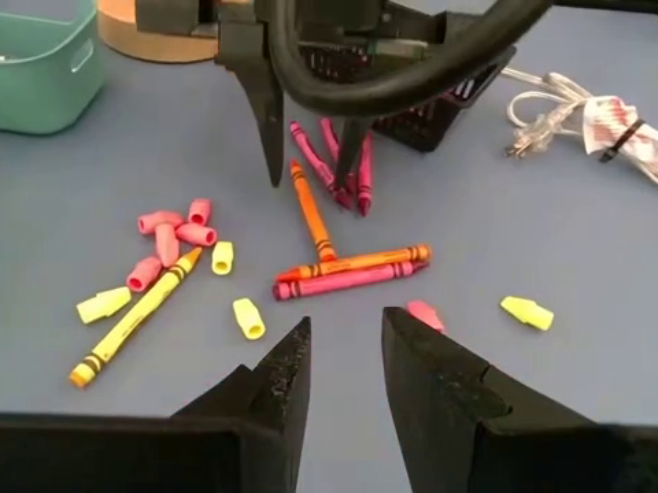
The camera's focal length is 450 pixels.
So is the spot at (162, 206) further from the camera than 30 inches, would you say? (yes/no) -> no
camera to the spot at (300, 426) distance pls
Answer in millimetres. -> Depth: 78 millimetres.
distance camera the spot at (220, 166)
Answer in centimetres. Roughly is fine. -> Approximately 30 centimetres.
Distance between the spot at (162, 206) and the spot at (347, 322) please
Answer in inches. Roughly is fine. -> The distance is about 5 inches.
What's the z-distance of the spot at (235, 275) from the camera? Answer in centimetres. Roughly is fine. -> Depth: 24 centimetres.
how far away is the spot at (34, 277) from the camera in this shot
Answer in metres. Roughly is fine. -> Close to 0.22 metres.
